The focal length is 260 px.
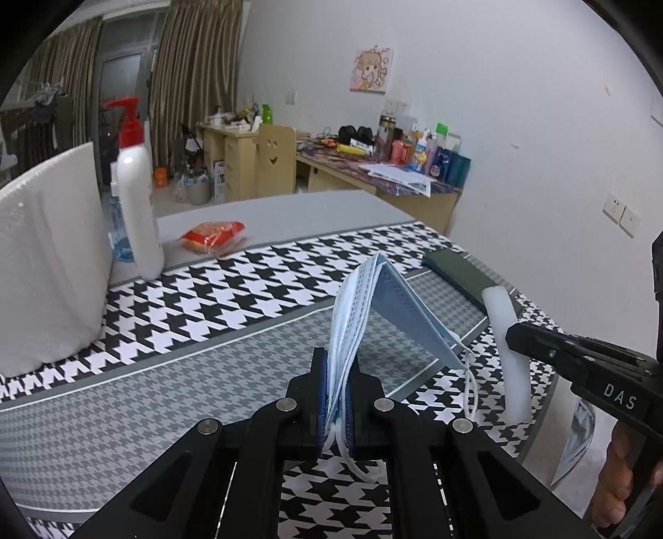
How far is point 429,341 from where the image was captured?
0.478ft

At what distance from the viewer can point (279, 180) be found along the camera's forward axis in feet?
3.362

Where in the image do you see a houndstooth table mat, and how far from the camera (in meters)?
(256, 290), 0.254 meters

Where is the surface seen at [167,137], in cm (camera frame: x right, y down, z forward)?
(-212.7, -194.0, 233.5)

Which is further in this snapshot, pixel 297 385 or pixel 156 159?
pixel 156 159

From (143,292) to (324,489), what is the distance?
0.250 m

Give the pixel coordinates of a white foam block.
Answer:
(50, 257)

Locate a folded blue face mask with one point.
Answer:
(385, 315)

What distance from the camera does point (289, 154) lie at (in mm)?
900

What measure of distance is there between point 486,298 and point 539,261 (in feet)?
3.081

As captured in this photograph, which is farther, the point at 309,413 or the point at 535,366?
the point at 535,366

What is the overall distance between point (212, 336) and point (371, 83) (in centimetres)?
153.5

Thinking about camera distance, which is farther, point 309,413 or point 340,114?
point 340,114

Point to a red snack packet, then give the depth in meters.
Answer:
[213,235], 0.280 meters

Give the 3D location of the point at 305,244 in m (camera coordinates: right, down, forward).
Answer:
(-0.037, -0.060, 0.339)

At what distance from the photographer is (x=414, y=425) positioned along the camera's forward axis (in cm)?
6.7

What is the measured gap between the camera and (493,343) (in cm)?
24.7

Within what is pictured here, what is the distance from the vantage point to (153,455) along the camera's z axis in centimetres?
11.0

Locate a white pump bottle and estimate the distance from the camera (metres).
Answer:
[136,199], 0.176 metres

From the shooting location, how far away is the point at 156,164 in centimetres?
247.1

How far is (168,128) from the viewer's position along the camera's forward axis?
2.274 meters

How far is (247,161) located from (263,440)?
177.0 centimetres
